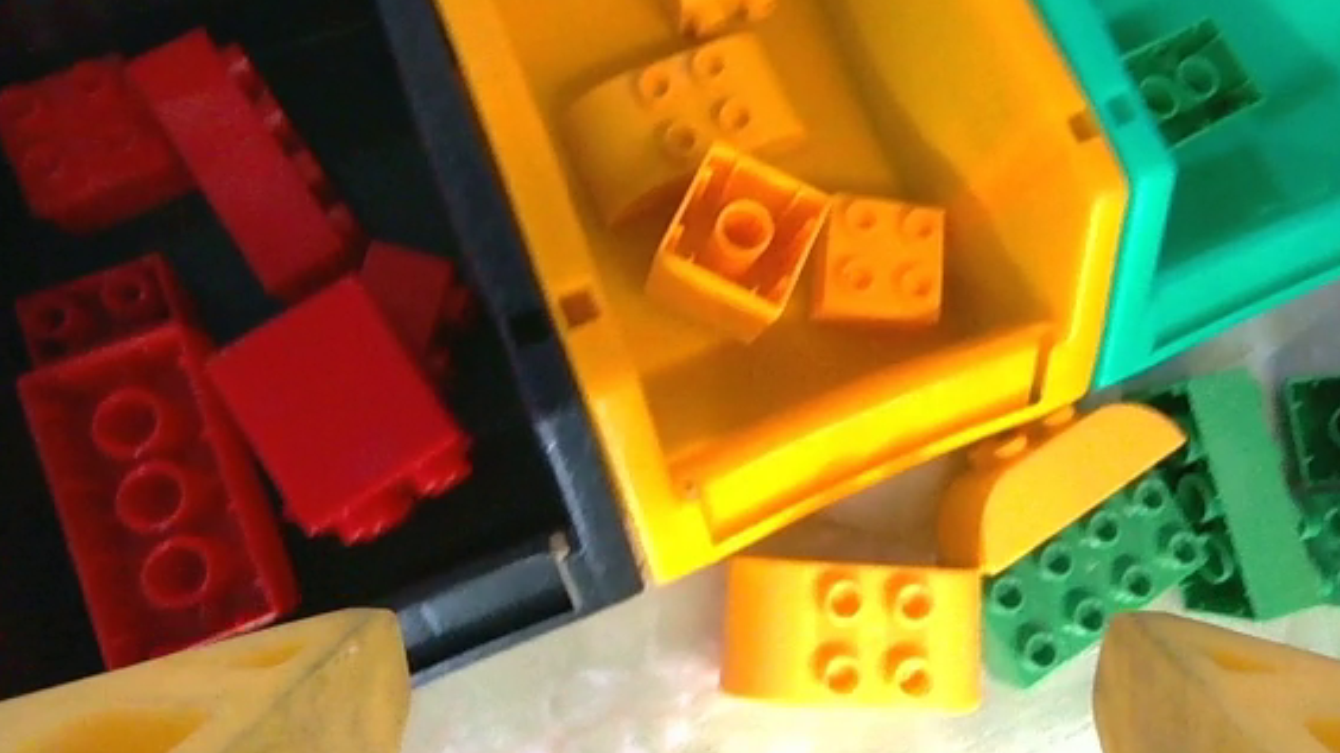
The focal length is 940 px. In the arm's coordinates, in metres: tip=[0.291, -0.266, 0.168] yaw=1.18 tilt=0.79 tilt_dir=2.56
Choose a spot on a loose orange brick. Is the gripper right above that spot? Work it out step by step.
Loose orange brick: pixel (847, 633)
Going straight down, the gripper lands at: (655, 575)
Offset right in the picture ≈ 0.043 m
Offset up in the picture ≈ -0.013 m
Picture right, in the arm's axes = (cos(yaw), sin(yaw)) = (cos(1.18), sin(1.18)) = (0.381, 0.925)
Picture up, in the arm's axes = (-sin(yaw), cos(yaw)) = (-0.925, 0.381)
Move = offset right × picture right + offset up × picture up = 0.043 × (0.381, 0.925) + (-0.013) × (-0.925, 0.381) = (0.028, 0.035) m
Goal = tip + move = (0.291, -0.266) + (0.028, 0.035) = (0.319, -0.231) m
Distance to move = √(0.028² + 0.035²) = 0.045 m
Lined up (within 0.02 m)? 0.045 ≥ 0.02, so no
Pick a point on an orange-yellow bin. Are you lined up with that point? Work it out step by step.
Orange-yellow bin: pixel (863, 433)
Going straight down, the gripper lands at: (655, 575)
Offset right in the picture ≈ 0.046 m
Offset up in the picture ≈ 0.032 m
Picture right, in the arm's axes = (cos(yaw), sin(yaw)) = (cos(1.18), sin(1.18)) = (0.381, 0.925)
Picture up, in the arm's axes = (-sin(yaw), cos(yaw)) = (-0.925, 0.381)
Move = offset right × picture right + offset up × picture up = 0.046 × (0.381, 0.925) + 0.032 × (-0.925, 0.381) = (-0.012, 0.055) m
Goal = tip + move = (0.291, -0.266) + (-0.012, 0.055) = (0.279, -0.211) m
Distance to move = √((-0.012)² + 0.055²) = 0.056 m
Lined up (within 0.02 m)? 0.056 ≥ 0.02, so no
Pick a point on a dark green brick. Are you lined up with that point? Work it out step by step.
Dark green brick: pixel (1186, 79)
Going straight down, the gripper lands at: (655, 575)
Offset right in the picture ≈ 0.156 m
Offset up in the picture ≈ 0.144 m
Picture right, in the arm's axes = (cos(yaw), sin(yaw)) = (cos(1.18), sin(1.18)) = (0.381, 0.925)
Picture up, in the arm's axes = (-sin(yaw), cos(yaw)) = (-0.925, 0.381)
Move = offset right × picture right + offset up × picture up = 0.156 × (0.381, 0.925) + 0.144 × (-0.925, 0.381) = (-0.074, 0.199) m
Goal = tip + move = (0.291, -0.266) + (-0.074, 0.199) = (0.217, -0.067) m
Distance to move = √((-0.074)² + 0.199²) = 0.212 m
Lined up (within 0.02 m)? 0.212 ≥ 0.02, so no
